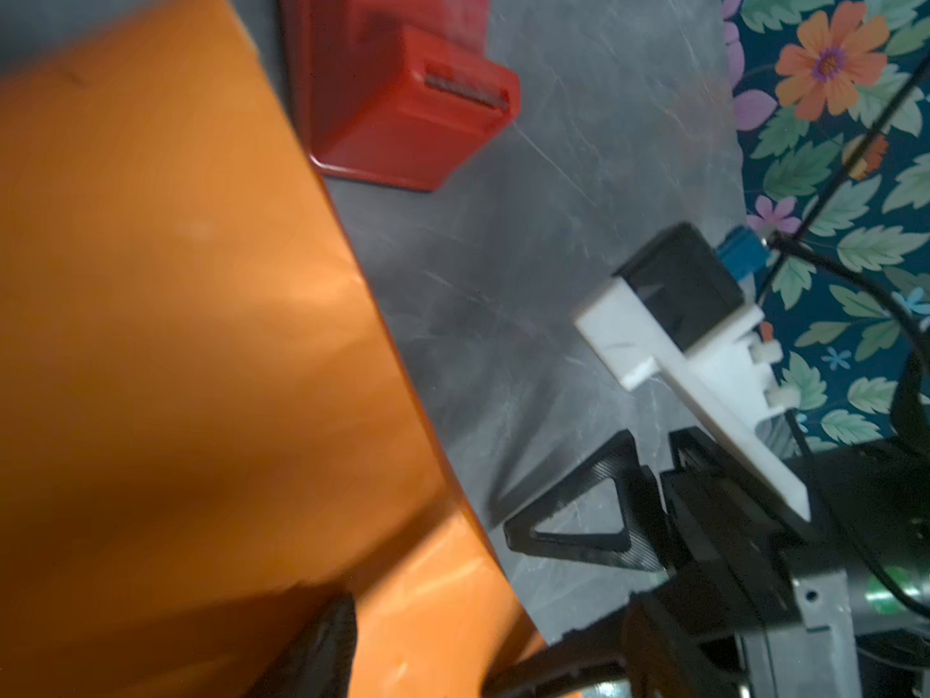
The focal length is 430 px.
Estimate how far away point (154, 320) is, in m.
0.069
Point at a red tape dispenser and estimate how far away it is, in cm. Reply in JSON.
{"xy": [401, 97], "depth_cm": 11.7}
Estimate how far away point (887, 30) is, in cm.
38.1
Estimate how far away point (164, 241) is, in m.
0.068
